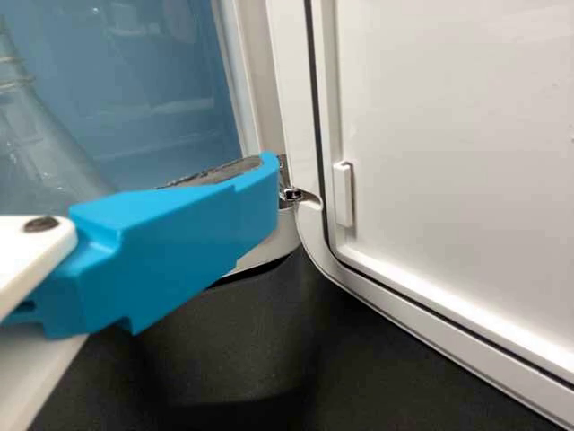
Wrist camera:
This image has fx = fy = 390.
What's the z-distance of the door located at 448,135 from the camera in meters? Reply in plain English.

0.141 m, roughly.

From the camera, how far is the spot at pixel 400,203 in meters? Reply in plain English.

0.172 m from the camera.

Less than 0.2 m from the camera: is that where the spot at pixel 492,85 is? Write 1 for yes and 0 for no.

1

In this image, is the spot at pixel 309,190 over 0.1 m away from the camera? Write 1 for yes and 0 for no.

1

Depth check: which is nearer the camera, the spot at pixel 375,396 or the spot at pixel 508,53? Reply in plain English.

The spot at pixel 508,53 is in front.

